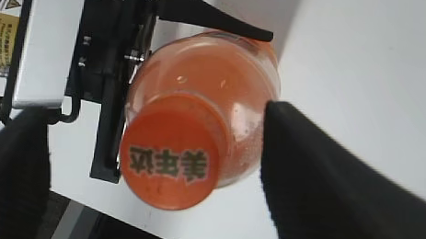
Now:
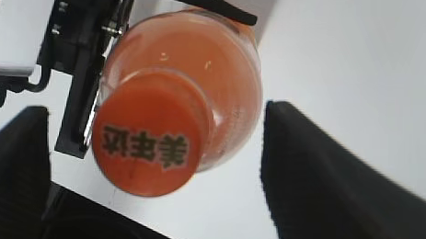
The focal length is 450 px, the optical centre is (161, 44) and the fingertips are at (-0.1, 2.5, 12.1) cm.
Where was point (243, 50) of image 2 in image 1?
[257, 67]
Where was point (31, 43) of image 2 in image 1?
[59, 77]
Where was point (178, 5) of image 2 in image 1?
[198, 28]
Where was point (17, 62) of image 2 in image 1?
[47, 96]
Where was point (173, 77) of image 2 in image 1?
[190, 98]
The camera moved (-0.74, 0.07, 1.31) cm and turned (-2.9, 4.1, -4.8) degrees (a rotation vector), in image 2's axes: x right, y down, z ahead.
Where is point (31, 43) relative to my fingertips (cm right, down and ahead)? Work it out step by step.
In image 1: (59, 77)
Lens distortion: small
With the camera's turn undone = (59, 77) rotated by (2.9, -4.1, 4.8) degrees = (23, 44)
Disparity in x = 23 - 31 = -8 px, too small to triangulate
Depth by eye ~ 18.3 cm
Right of the camera = (x - centre x) * depth / focal length = (31 - 161) * 18.3 / 450 = -5.3 cm
Down from the camera = (y - centre y) * depth / focal length = (43 - 44) * 18.3 / 450 = 0.0 cm
From the fingertips = (right, down, depth) - fingertips = (-5.3, 0.0, 18.3) - (-0.1, 2.5, 12.1) = (-5.2, -2.5, 6.2) cm
If I closed now, would that point be between the fingertips? no
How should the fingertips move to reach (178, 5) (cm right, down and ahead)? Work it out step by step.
In image 1: (198, 28)
Lens distortion: small
With the camera's turn undone = (198, 28) rotated by (2.9, -4.1, 4.8) degrees = (168, 7)
Disparity in x = 168 - 178 = -10 px
Pixels from centre = 168 - 161 = 7 px
Depth = (focal length * move right - pixels from centre * move ahead) / disparity = (450 * (-0.74) - 7 * 1.31) / (-10) = (-333 - 9.17) / (-10) = -342.17 / (-10) = 34.2 cm
Right of the camera = (x - centre x) * depth / focal length = (178 - 161) * 34.2 / 450 = 1.3 cm
Down from the camera = (y - centre y) * depth / focal length = (5 - 44) * 34.2 / 450 = -3.0 cm
From the fingertips = (right, down, depth) - fingertips = (1.3, -3.0, 34.2) - (-0.1, 2.5, 12.1) = (1.4, -5.5, 22.1) cm
If I closed now, would that point be between the fingertips? no
